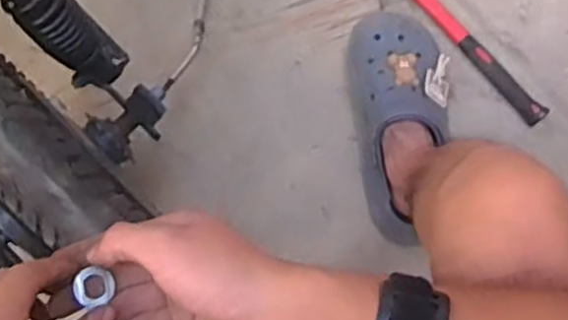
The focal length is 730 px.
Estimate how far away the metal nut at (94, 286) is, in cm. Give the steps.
Edge pixels: (90, 266), (90, 311)
Actual size ≈ 2.7 cm
Apparent size = 311 - 266 = 45 px
Depth = focal length · actual size / apparent size = 730 · 2.7 / 45 = 43.8 cm
